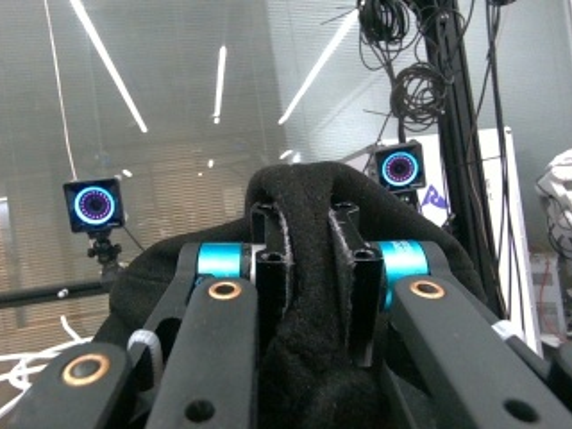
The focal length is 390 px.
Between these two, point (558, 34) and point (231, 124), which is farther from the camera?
point (558, 34)

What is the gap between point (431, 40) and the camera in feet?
3.798

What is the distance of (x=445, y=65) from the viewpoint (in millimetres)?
1140

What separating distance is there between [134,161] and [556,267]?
280.1cm

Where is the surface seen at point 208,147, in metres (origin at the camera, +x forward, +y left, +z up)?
(2.522, 0.513, 0.439)

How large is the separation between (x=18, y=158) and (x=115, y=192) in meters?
1.769

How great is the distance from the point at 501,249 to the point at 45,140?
242.0cm

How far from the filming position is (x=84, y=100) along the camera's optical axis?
232.2 cm

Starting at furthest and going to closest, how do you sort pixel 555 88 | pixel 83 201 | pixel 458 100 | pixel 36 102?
pixel 555 88, pixel 36 102, pixel 458 100, pixel 83 201

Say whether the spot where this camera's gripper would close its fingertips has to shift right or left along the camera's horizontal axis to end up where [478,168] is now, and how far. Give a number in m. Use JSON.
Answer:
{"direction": "right", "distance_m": 0.563}

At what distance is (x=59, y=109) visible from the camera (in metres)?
2.282

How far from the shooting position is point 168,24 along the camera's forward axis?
7.995ft

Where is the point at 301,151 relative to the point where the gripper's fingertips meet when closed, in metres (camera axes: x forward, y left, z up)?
(2.541, -0.097, 0.437)

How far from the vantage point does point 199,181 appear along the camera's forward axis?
2.517m

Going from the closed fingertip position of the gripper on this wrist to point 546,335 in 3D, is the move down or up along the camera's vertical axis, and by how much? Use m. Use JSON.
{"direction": "down", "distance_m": 0.759}

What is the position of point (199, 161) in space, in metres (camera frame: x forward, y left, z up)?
(2.512, 0.570, 0.344)

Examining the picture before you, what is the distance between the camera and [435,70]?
3.657 ft

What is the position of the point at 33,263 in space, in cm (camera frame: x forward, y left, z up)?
(222.0, 151.4, -29.5)

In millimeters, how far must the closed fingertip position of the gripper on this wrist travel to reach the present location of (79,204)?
944

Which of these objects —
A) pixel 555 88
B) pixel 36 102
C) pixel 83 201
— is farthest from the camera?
pixel 555 88

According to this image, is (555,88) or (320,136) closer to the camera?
(320,136)

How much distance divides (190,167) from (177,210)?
0.955ft

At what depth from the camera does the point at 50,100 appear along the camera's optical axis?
7.440ft

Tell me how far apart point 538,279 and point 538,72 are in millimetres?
1561

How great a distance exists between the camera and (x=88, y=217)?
0.920 metres

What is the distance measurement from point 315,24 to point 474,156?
186.6 cm
